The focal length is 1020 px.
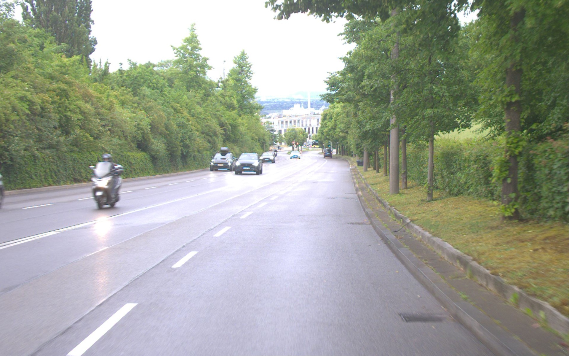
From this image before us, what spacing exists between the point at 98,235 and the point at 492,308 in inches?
452

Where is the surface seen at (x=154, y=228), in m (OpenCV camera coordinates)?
(-2.74, 1.15, 21.68)

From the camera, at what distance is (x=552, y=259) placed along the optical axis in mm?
11008

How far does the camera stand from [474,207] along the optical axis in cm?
1970

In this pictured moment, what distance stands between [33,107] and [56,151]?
14.4 ft

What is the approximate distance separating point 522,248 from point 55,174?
34304mm

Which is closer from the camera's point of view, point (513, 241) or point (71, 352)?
point (71, 352)

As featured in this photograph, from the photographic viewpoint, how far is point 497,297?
10196 mm

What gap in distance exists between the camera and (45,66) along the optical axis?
172 ft

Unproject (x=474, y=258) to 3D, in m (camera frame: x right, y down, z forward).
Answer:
(2.36, 1.03, 12.53)

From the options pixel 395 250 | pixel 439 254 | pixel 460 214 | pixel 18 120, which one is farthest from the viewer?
pixel 18 120

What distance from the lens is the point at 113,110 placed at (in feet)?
193

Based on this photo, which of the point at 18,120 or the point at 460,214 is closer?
the point at 460,214

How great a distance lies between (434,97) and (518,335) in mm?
17228

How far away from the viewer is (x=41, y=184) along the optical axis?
41.6 meters

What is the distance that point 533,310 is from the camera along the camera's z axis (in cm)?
897

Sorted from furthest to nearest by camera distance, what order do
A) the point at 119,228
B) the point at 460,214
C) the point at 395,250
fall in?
the point at 119,228 → the point at 460,214 → the point at 395,250

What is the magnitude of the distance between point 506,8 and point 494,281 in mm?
7069

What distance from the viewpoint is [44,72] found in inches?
1970

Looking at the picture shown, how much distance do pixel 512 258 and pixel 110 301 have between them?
4.62 meters

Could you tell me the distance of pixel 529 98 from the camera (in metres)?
15.7

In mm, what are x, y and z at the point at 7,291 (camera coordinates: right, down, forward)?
(-3160, 1331, 11678)

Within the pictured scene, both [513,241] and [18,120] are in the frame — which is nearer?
[513,241]
